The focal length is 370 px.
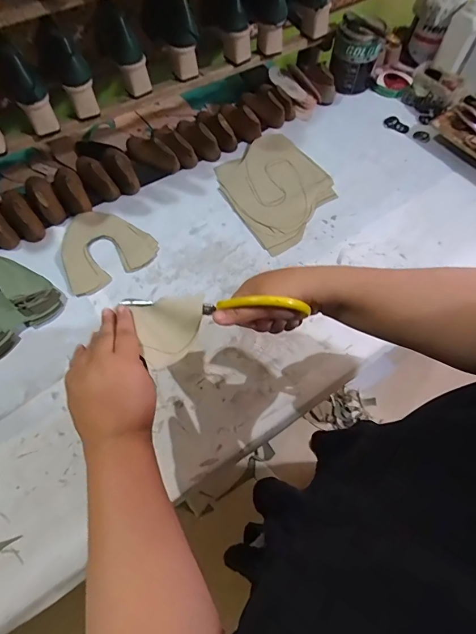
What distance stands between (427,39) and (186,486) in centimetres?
115.7

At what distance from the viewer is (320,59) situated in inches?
37.87

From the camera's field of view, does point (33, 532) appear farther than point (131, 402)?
Yes

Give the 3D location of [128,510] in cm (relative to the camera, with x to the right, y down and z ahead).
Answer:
(-9.0, 16.0, 30.5)

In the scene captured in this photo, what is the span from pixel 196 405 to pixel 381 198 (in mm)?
564

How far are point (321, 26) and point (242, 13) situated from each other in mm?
210

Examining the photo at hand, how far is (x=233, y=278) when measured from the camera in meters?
0.70

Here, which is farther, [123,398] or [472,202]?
[472,202]

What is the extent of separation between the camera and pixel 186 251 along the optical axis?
0.72 m

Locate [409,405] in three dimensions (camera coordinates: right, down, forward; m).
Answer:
(0.617, 0.317, 1.330)

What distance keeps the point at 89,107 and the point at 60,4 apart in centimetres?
17.8

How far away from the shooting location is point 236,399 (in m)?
0.59

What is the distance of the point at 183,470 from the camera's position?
1.804 ft

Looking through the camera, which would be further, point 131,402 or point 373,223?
point 373,223

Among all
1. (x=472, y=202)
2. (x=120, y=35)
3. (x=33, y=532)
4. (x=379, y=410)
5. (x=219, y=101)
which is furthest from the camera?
(x=379, y=410)

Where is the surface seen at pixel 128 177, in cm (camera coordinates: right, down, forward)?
(-22.5, -28.8, 76.3)

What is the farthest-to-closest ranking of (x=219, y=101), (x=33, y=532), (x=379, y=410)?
(x=379, y=410) > (x=219, y=101) > (x=33, y=532)

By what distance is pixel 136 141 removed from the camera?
31.50 inches

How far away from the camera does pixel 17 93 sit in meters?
0.62

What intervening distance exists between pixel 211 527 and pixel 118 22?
132.1cm

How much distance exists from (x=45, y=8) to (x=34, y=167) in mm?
506

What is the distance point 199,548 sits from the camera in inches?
45.37

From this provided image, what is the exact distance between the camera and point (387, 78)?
94.5 cm
